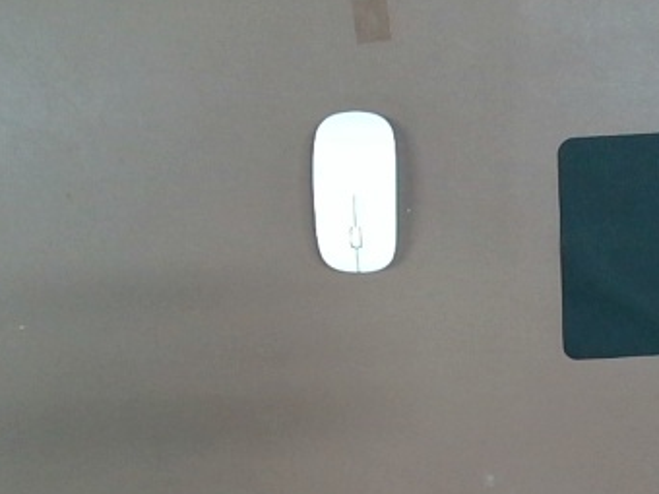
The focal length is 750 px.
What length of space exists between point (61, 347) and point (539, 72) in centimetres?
40.9

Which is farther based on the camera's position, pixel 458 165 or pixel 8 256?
pixel 8 256

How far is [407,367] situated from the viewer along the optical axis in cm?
56.0

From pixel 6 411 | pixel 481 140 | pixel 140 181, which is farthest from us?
pixel 6 411

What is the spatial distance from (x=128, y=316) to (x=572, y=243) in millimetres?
335

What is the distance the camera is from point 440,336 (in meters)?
0.554

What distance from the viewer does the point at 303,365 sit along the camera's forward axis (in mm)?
572

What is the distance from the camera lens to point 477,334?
55.0 centimetres

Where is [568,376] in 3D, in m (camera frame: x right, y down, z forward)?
(0.180, 0.097, 0.544)

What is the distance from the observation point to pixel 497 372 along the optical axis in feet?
1.808

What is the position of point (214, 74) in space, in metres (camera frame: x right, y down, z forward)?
(-0.079, -0.120, 0.554)

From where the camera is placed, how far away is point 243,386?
1.902ft

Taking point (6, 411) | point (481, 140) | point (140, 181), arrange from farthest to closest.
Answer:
point (6, 411) > point (140, 181) > point (481, 140)

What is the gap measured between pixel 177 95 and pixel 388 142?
15.4 cm

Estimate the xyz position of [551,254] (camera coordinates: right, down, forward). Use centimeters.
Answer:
(16.2, 0.5, 53.5)

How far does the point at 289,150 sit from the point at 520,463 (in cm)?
29.3

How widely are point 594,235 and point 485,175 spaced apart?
0.296 feet

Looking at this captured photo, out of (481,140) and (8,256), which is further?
(8,256)

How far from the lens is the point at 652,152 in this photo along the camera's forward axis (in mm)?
516

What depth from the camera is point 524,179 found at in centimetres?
53.2

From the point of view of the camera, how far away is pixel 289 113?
21.69 inches

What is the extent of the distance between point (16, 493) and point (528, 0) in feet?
1.774

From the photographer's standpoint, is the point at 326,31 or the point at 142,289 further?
the point at 142,289
